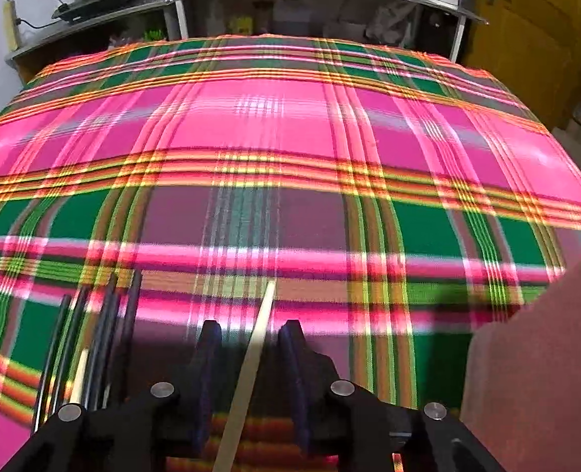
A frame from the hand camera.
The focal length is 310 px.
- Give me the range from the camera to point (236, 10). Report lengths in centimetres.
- 102.9 cm
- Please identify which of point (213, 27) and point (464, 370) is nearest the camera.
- Point (464, 370)
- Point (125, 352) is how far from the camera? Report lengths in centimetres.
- 11.6 cm
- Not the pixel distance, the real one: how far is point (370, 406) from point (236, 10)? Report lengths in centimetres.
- 140.2 cm
